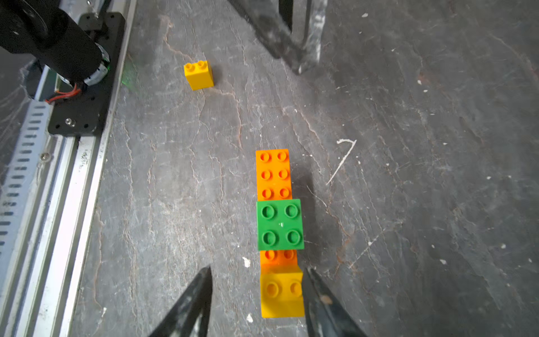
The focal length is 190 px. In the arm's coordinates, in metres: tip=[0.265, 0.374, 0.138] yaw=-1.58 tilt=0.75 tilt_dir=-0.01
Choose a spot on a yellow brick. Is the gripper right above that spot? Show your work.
Yellow brick: at (281, 291)
Where the gripper would land: (260, 258)
Gap right in the picture ≈ 0.014 m
Gap up in the picture ≈ -0.017 m
Picture right, in the arm's axes = (cos(yaw), sin(yaw)) = (cos(-1.58), sin(-1.58)) = (-0.009, -1.000)
Picture up, in the arm's axes = (-sin(yaw), cos(yaw)) = (1.000, -0.009)
Move = gap right × picture right + gap up × picture up = 0.014 × (-0.009, -1.000) + (-0.017) × (1.000, -0.009) = (-0.017, -0.014) m
Target = tip + move = (0.265, 0.374) + (-0.017, -0.014) = (0.248, 0.360) m
Length of the move = √((-0.017)² + (-0.014)²) = 0.022 m
Lined up (within 0.02 m)? 0.022 ≥ 0.02, so no
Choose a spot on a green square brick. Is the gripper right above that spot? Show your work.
Green square brick: at (280, 225)
Where the gripper would land: (260, 258)
Gap right in the picture ≈ 0.013 m
Gap up in the picture ≈ 0.024 m
Picture right, in the arm's axes = (cos(yaw), sin(yaw)) = (cos(-1.58), sin(-1.58)) = (-0.009, -1.000)
Picture up, in the arm's axes = (-sin(yaw), cos(yaw)) = (1.000, -0.009)
Move = gap right × picture right + gap up × picture up = 0.013 × (-0.009, -1.000) + 0.024 × (1.000, -0.009) = (0.024, -0.013) m
Target = tip + move = (0.265, 0.374) + (0.024, -0.013) = (0.289, 0.361) m
Length of the move = √(0.024² + (-0.013)²) = 0.027 m
Lined up (within 0.02 m)? 0.027 ≥ 0.02, so no
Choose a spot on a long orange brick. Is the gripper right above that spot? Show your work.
Long orange brick: at (273, 172)
Where the gripper would land: (260, 258)
Gap right in the picture ≈ 0.011 m
Gap up in the picture ≈ 0.069 m
Picture right, in the arm's axes = (cos(yaw), sin(yaw)) = (cos(-1.58), sin(-1.58)) = (-0.009, -1.000)
Picture up, in the arm's axes = (-sin(yaw), cos(yaw)) = (1.000, -0.009)
Move = gap right × picture right + gap up × picture up = 0.011 × (-0.009, -1.000) + 0.069 × (1.000, -0.009) = (0.069, -0.012) m
Target = tip + move = (0.265, 0.374) + (0.069, -0.012) = (0.334, 0.362) m
Length of the move = √(0.069² + (-0.012)²) = 0.070 m
Lined up (within 0.02 m)? 0.070 ≥ 0.02, so no
